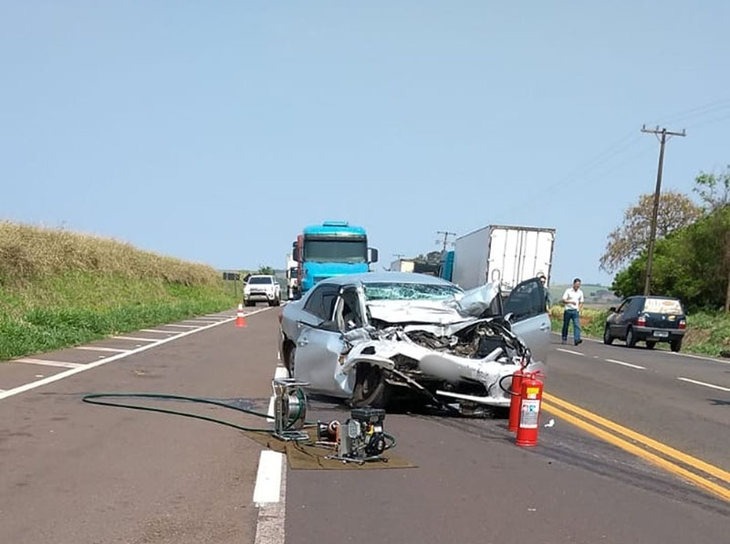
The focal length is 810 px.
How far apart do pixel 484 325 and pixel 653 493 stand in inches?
137

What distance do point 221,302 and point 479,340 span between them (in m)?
38.0

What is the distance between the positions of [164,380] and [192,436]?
163 inches

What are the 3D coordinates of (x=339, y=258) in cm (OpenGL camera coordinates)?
(-84, 44, -2700)

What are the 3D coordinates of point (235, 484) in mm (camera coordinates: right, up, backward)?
(-940, -1545, -5875)

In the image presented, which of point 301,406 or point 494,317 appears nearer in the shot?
point 301,406

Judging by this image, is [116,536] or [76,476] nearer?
[116,536]

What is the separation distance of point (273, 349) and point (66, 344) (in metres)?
4.13

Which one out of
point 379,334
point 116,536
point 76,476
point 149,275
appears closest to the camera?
point 116,536

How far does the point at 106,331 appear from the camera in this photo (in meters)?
19.0

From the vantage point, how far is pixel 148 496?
18.0 feet

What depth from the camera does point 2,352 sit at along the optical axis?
42.7 feet

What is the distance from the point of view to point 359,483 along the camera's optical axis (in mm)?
6023

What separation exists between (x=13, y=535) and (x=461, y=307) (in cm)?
612

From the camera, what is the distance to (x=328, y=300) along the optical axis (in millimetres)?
10477

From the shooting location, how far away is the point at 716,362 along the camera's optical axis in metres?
20.2

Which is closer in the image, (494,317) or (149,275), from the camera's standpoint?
(494,317)

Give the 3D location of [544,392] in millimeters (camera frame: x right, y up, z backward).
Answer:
(2566, -1730, -11547)

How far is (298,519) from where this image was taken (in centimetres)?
504

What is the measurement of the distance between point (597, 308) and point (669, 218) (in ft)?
46.9

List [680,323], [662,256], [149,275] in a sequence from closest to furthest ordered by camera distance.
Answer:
1. [680,323]
2. [149,275]
3. [662,256]

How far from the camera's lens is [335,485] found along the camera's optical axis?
5941mm

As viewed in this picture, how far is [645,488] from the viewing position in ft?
20.1
